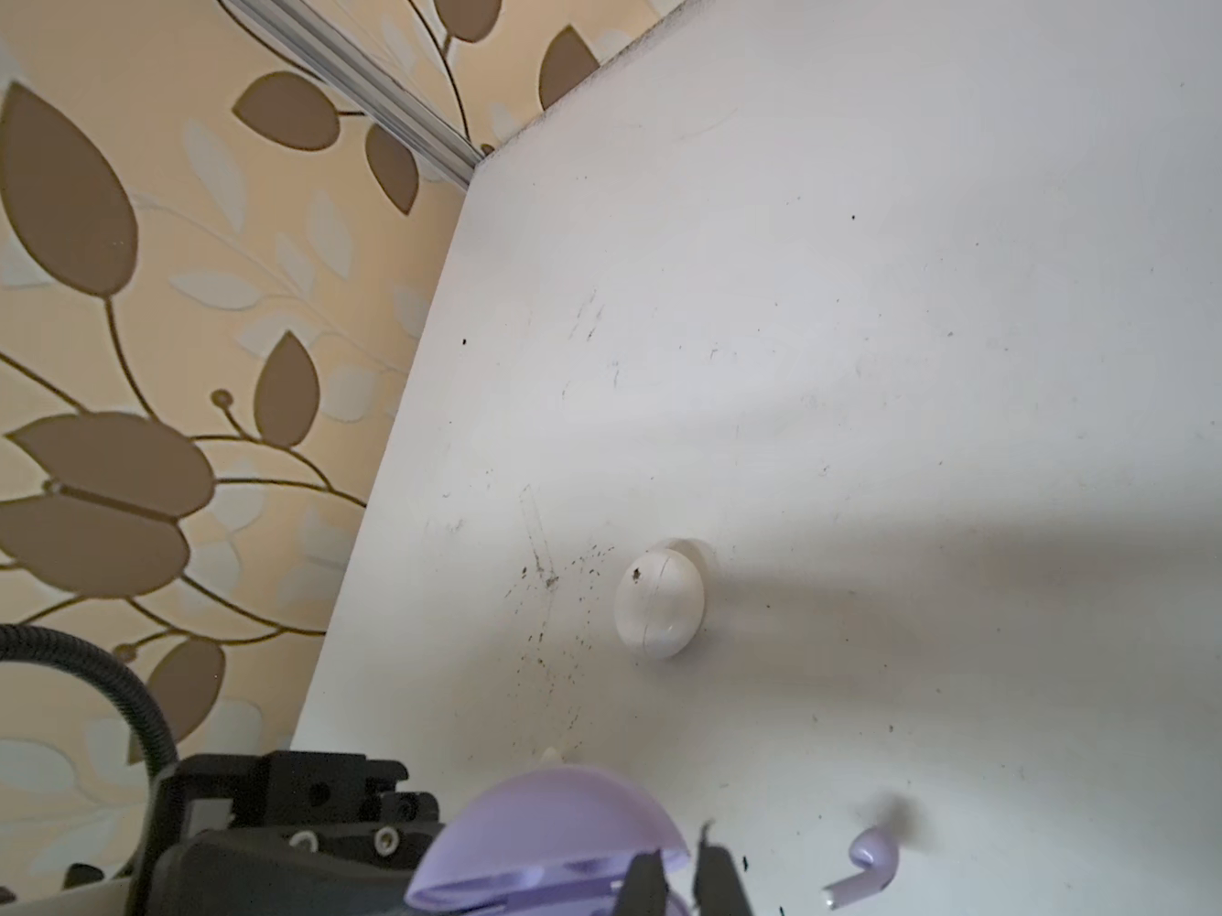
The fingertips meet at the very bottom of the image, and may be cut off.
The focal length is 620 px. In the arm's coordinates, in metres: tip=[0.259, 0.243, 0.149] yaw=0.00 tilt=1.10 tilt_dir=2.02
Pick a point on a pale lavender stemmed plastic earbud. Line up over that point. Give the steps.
Pale lavender stemmed plastic earbud: pixel (873, 852)
Where the gripper would land: (965, 870)
Offset right in the image ≈ -0.028 m
Offset up in the image ≈ 0.005 m
Image right, in the arm's axes = (cos(yaw), sin(yaw)) = (cos(0.00), sin(0.00)) = (1.000, 0.000)
Image up, in the arm's axes = (-sin(yaw), cos(yaw)) = (0.000, 1.000)
Move = offset right × image right + offset up × image up = -0.028 × (1.000, 0.000) + 0.005 × (0.000, 1.000) = (-0.028, 0.005) m
Goal = tip + move = (0.259, 0.243) + (-0.028, 0.005) = (0.231, 0.248) m
Length of the move = √((-0.028)² + 0.005²) = 0.028 m
Lined up before the move (within 0.02 m)? 0.028 ≥ 0.02, so no
